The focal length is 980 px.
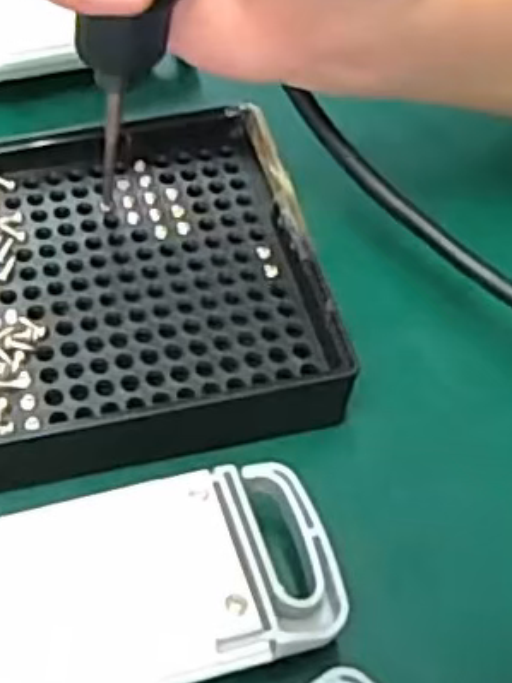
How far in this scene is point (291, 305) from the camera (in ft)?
0.81

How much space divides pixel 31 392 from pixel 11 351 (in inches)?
0.46

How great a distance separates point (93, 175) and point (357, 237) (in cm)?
7.5

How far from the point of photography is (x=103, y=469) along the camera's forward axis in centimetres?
23.1

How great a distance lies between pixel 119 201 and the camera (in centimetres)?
25.7

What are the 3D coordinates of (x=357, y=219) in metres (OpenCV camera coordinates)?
(0.028, -0.034, 0.280)

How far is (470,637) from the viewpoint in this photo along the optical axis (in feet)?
0.72

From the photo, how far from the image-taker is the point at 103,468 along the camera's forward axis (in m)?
0.23

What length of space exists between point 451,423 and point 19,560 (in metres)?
0.11

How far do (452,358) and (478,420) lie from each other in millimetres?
18

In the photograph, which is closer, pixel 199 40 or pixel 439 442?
pixel 199 40

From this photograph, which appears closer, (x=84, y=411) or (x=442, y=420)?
(x=84, y=411)

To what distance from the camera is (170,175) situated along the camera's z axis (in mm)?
264

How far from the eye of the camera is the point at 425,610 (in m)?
0.22

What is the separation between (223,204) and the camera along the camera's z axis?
0.26 m

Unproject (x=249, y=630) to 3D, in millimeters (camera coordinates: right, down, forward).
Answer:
(-2, 55, 189)

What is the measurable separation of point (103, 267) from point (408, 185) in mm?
100

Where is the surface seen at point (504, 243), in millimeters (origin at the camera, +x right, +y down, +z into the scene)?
(70, -28, 291)

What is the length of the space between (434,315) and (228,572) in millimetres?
104

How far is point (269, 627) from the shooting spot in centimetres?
19.1
